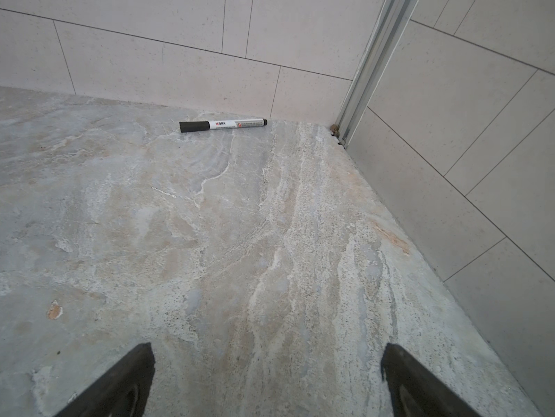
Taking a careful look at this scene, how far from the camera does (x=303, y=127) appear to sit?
44.0 cm

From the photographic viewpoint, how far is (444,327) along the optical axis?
0.211 meters

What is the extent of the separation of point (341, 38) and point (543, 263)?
0.372m

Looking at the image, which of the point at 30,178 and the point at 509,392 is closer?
the point at 509,392

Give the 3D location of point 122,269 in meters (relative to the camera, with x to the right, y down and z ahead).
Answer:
(-0.121, 0.045, 0.176)

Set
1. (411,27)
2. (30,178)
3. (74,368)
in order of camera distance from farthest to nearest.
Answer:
1. (411,27)
2. (30,178)
3. (74,368)

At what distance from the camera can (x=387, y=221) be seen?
30.2 cm

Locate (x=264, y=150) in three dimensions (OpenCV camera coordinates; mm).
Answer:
(-20, -79, 349)

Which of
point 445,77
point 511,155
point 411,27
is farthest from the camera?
point 411,27

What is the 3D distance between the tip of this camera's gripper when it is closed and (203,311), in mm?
94

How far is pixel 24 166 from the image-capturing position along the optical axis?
0.731ft

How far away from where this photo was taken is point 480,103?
0.889 ft

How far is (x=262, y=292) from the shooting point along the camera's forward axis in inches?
7.51

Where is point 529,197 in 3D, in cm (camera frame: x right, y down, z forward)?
(24.0, -1.0, 23.2)

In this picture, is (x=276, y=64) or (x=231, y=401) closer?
(x=231, y=401)

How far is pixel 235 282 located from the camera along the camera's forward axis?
0.627 feet

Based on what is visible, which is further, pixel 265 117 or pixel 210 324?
pixel 265 117

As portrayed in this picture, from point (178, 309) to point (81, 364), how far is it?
0.059m

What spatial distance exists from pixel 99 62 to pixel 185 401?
1.395ft

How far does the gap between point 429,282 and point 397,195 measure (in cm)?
15.3

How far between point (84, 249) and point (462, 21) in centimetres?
45.3

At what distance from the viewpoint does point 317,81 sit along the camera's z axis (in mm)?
419

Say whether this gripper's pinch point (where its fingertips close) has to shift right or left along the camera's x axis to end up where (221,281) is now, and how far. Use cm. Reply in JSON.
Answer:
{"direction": "left", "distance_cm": 4.2}

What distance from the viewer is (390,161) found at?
380mm

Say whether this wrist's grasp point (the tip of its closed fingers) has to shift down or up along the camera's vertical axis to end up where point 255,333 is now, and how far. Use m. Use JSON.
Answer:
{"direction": "down", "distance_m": 0.032}

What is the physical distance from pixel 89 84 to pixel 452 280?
22.48 inches

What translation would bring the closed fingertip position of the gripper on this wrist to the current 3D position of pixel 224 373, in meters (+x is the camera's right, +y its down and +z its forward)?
(-0.030, 0.046, 0.054)
